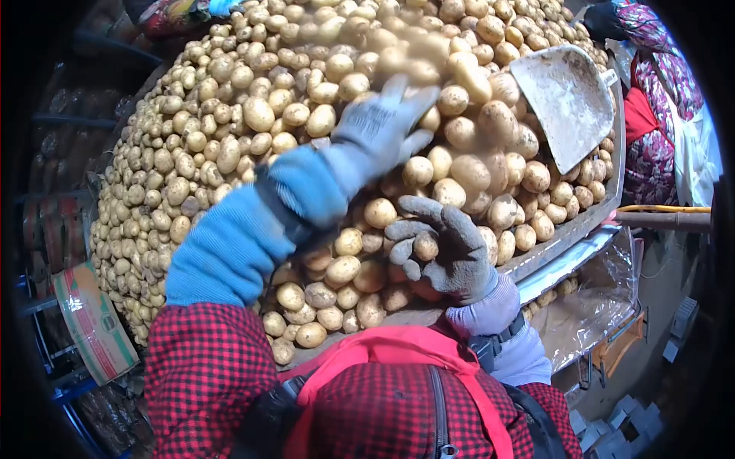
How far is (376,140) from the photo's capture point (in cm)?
23.0

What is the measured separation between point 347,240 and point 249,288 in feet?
0.531

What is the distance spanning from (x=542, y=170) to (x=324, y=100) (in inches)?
14.01

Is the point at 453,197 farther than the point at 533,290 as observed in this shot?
No

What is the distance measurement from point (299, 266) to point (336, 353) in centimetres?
20.8

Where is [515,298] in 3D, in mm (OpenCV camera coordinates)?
(194, 87, 268)

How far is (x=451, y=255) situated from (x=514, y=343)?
0.175m

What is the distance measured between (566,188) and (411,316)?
364mm

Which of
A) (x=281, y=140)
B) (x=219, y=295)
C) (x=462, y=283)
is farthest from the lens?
(x=281, y=140)

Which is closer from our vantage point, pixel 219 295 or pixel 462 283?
pixel 219 295

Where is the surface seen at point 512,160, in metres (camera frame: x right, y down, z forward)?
(0.202, -0.105, 0.282)

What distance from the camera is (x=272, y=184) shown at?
21.6cm

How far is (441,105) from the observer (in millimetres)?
256

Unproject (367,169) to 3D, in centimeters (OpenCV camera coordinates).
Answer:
(-0.4, -6.9, 24.3)

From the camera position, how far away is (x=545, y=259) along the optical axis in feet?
1.061

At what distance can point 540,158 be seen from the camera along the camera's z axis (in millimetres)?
312

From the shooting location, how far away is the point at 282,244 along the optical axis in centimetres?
22.8

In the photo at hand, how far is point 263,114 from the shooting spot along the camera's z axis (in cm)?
31.5

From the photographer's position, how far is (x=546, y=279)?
1.136ft

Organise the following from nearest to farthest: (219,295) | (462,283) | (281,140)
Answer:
1. (219,295)
2. (462,283)
3. (281,140)

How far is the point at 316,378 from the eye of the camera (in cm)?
17.1

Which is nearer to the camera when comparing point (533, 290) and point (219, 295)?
point (219, 295)

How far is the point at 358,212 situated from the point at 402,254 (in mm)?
139
